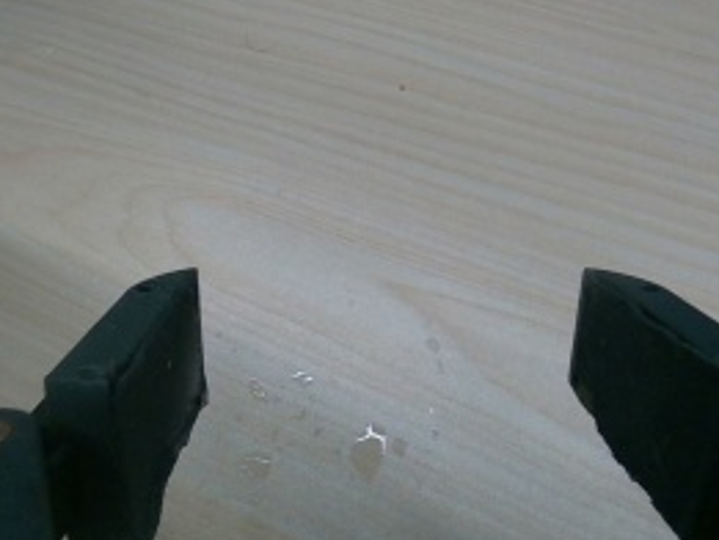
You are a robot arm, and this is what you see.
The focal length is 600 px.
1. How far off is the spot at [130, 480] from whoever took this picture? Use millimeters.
69 millimeters
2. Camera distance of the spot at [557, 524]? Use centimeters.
13.1 centimeters
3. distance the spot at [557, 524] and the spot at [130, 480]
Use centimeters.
9.8 centimeters
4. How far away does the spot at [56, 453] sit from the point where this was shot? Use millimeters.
66 millimeters
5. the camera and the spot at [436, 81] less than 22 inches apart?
yep
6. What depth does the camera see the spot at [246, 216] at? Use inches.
6.9 inches
